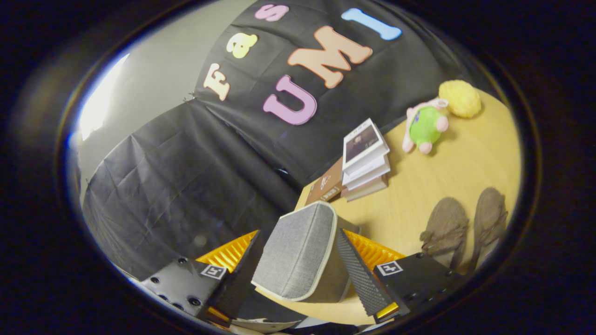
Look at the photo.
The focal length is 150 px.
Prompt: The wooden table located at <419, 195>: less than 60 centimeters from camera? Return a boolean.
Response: true

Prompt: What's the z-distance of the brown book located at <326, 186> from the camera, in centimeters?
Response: 62.9 centimeters

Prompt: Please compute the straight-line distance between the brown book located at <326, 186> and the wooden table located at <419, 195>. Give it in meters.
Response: 0.384 meters

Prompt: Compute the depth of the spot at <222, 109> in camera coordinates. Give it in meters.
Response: 1.038 meters

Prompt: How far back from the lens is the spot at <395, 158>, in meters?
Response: 0.472 meters

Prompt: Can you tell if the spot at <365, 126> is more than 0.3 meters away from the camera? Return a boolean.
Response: true

